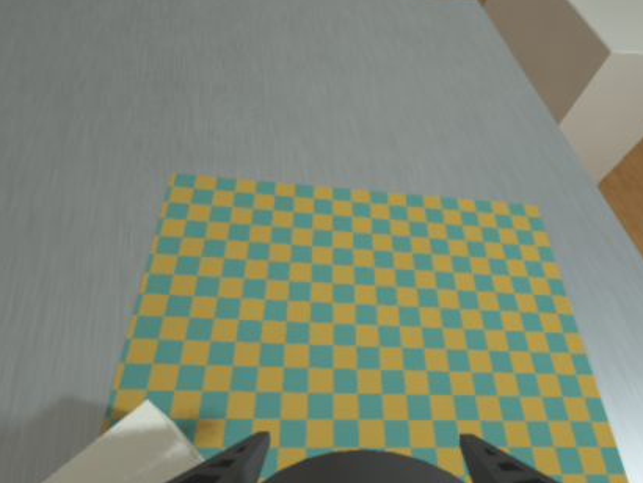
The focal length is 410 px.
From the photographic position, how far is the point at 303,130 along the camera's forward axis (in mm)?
343

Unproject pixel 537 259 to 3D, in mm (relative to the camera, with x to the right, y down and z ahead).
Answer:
(160, 13, 290)

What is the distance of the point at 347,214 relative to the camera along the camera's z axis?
0.297 metres

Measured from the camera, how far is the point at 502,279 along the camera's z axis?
276mm

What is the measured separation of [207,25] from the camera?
41.3cm

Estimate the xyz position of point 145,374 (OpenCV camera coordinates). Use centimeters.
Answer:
(-9.4, 7.2, 22.0)

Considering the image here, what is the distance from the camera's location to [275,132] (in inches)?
13.34

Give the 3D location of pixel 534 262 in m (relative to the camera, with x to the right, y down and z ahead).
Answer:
(0.157, 0.016, 0.288)

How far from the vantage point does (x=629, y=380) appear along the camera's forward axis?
242 mm

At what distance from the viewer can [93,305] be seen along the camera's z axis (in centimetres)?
24.1

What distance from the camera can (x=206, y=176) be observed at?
0.997 ft

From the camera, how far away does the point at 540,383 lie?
0.235 metres
